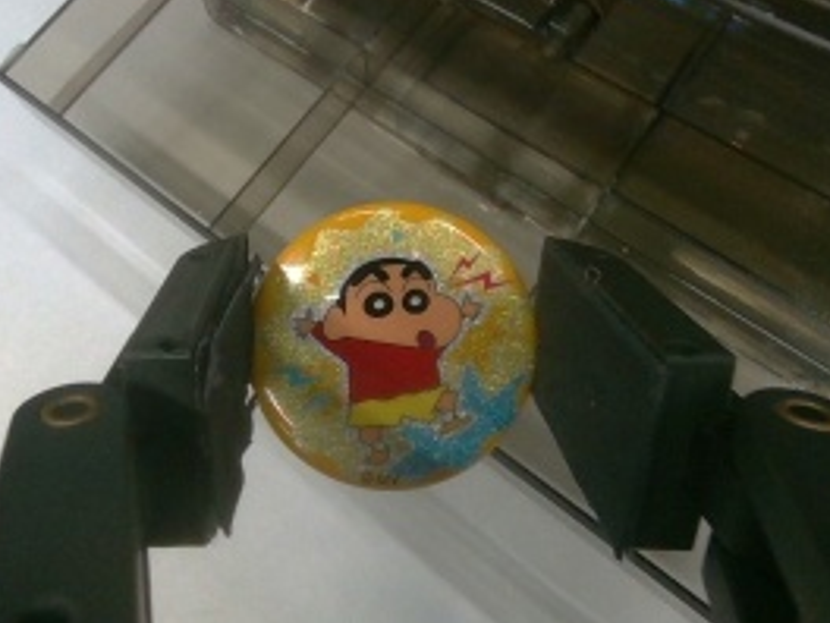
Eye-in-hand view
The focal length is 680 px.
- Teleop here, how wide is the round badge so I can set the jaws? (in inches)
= 1.4
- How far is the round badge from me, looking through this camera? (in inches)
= 3.3
